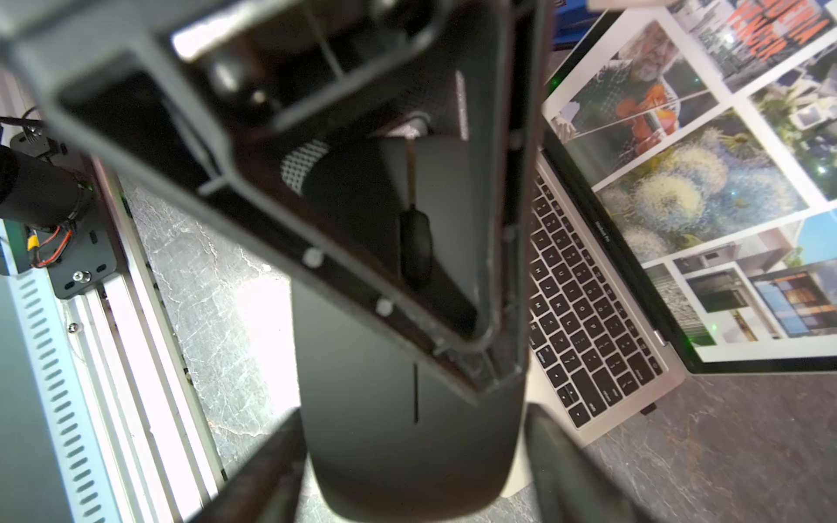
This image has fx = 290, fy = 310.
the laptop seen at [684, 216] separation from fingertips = 28.6 centimeters
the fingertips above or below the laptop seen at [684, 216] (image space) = below
